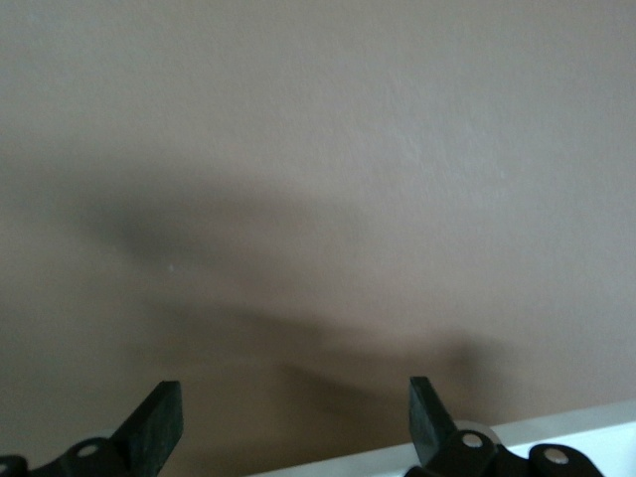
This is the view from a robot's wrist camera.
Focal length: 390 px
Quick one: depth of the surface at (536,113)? 19.0 centimeters.
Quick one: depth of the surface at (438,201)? 19.6 centimeters.
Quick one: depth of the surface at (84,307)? 20.0 centimeters.
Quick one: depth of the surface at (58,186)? 18.7 centimeters.
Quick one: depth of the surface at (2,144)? 18.3 centimeters.
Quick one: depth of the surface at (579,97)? 19.0 centimeters.
